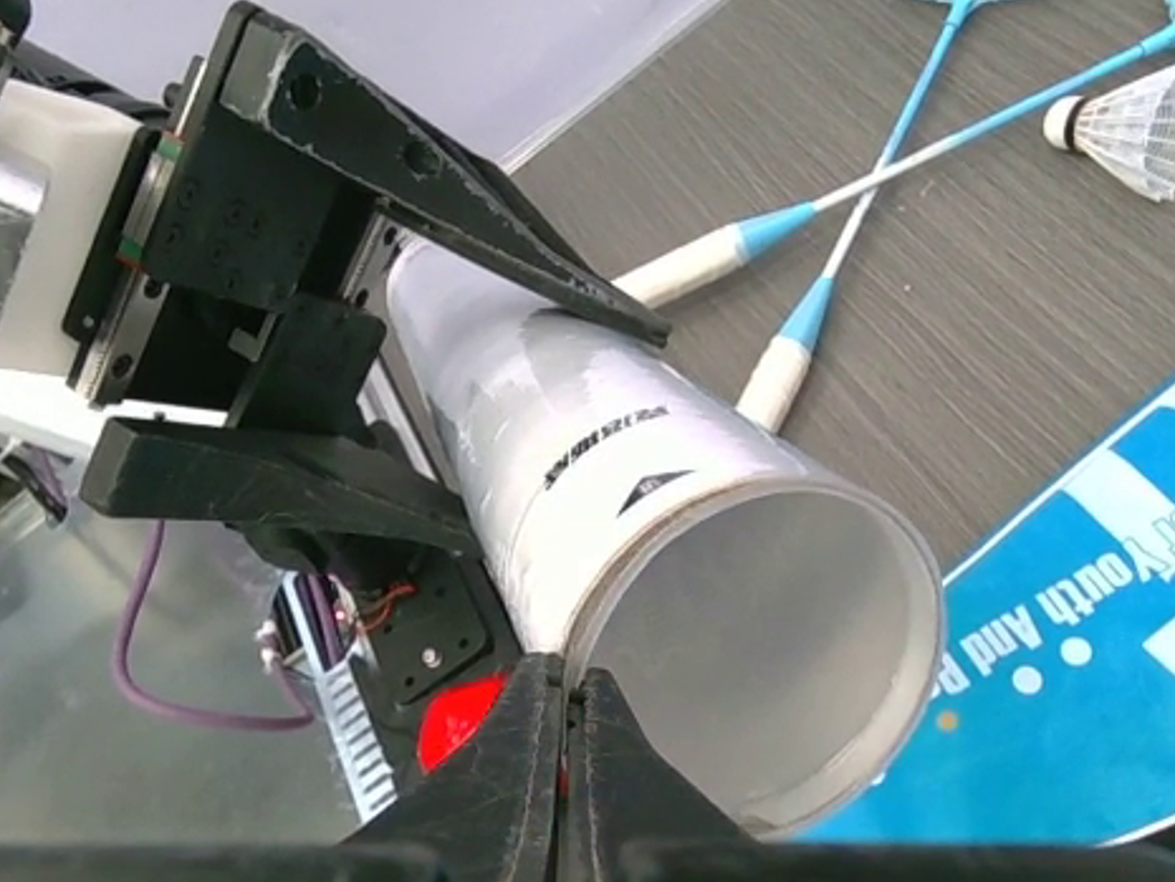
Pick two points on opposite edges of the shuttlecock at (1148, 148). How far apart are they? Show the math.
Physical size ≈ 5.9 cm
Edges: (1128, 84), (1164, 200)
Size in pixels = √((1164 − 1128)² + (200 − 84)²) = 121 px
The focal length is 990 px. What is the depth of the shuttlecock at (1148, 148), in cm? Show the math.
Distance = focal length × physical size / size in pixels = 990 × 5.9 / 121 = 48.3 cm
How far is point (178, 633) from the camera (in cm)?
68.8
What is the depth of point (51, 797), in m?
0.681
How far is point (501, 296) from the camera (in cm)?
27.7
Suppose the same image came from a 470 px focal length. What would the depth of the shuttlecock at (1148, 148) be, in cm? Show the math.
Distance = focal length × physical size / size in pixels = 470 × 5.9 / 121 = 22.9 cm
